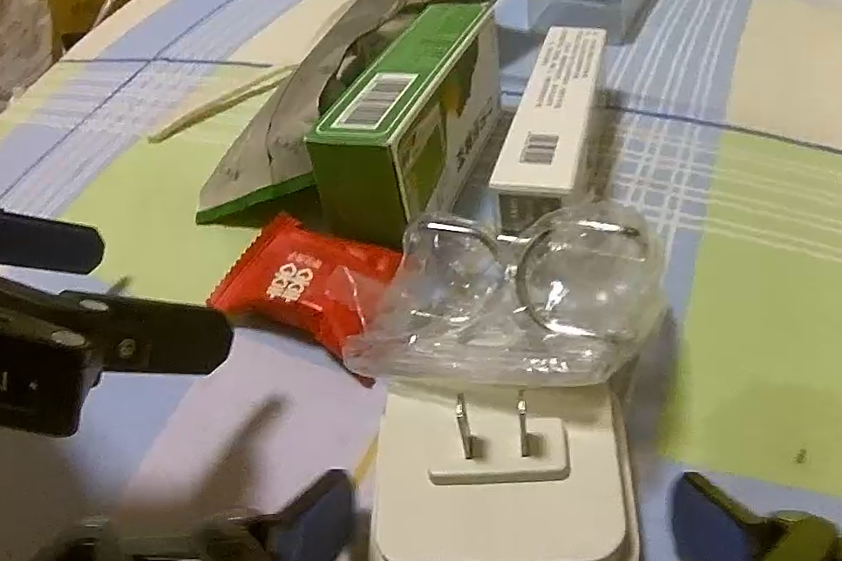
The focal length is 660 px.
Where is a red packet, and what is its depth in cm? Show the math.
Location: (307, 280)
Endpoints: (286, 325), (323, 233)
Span in pixels = sqrt((323 - 286)^2 + (325 - 233)^2) = 99 px
Physical span: about 3.2 cm
Depth = focal length * physical span / span in pixels = 660 * 3.2 / 99 = 21.3 cm
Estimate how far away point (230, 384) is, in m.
0.197
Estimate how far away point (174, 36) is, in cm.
38.3
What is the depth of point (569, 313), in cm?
14.1
